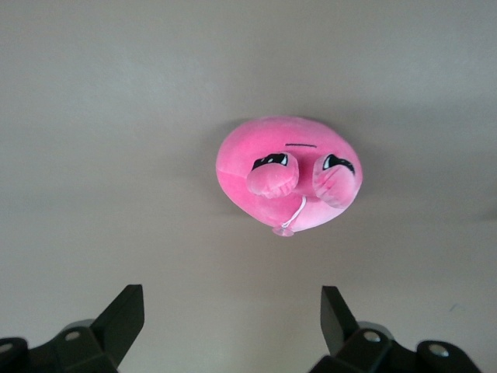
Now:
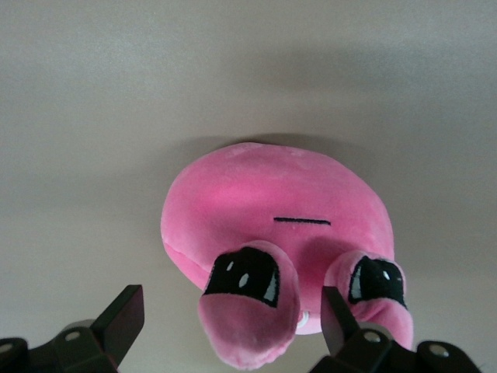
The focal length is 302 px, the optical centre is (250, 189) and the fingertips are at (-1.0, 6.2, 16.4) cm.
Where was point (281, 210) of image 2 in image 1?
[289, 140]
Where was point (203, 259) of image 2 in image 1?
[245, 171]
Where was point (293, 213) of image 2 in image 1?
[296, 141]
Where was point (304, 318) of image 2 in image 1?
[303, 202]
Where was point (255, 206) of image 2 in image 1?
[275, 139]
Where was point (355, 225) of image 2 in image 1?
[330, 150]
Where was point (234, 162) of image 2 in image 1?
[261, 121]
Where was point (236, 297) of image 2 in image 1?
[267, 164]
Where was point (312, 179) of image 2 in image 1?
[307, 127]
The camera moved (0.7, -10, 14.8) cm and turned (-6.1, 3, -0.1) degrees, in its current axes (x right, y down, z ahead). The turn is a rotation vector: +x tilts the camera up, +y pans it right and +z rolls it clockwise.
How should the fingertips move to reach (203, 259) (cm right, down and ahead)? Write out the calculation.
Match in image 1: (245, 171)
Lens distortion: small
Corrected for the turn = (245, 171) rotated by (6.1, -3, 0.1) degrees = (229, 138)
Disparity in y = 138 − 259 = -121 px
Pixels from centre = 138 − 189 = -51 px
Depth = (focal length × move down − pixels from centre × move ahead) / disparity = (302 × (-10) − (-51) × 14.8) / (-121) = (-3020 − (-754.8)) / (-121) = -2265.2 / (-121) = 18.7 cm
Right of the camera = (x − centre x) × depth / focal length = (203 − 250) × 18.7 / 302 = -2.9 cm
Down from the camera = (y − centre y) × depth / focal length = (259 − 189) × 18.7 / 302 = 4.3 cm
From the fingertips = (right, down, depth) − fingertips = (-2.9, 4.3, 18.7) − (-1.0, 6.2, 16.4) = (-1.9, -1.9, 2.3) cm
Would closing now pinch that exact spot? no
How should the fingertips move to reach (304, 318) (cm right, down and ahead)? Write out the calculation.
Match in image 1: (303, 202)
Lens distortion: small
Corrected for the turn = (303, 202) rotated by (6.1, -3, 0.1) degrees = (287, 170)
Disparity in y = 170 − 318 = -148 px
Pixels from centre = 170 − 189 = -19 px
Depth = (focal length × move down − pixels from centre × move ahead) / disparity = (302 × (-10) − (-19) × 14.8) / (-148) = (-3020 − (-281.2)) / (-148) = -2738.8 / (-148) = 18.5 cm
Right of the camera = (x − centre x) × depth / focal length = (304 − 250) × 18.5 / 302 = 3.3 cm
Down from the camera = (y − centre y) × depth / focal length = (318 − 189) × 18.5 / 302 = 7.9 cm
From the fingertips = (right, down, depth) − fingertips = (3.3, 7.9, 18.5) − (-1.0, 6.2, 16.4) = (4.3, 1.7, 2.1) cm
Would closing now pinch that exact spot? no
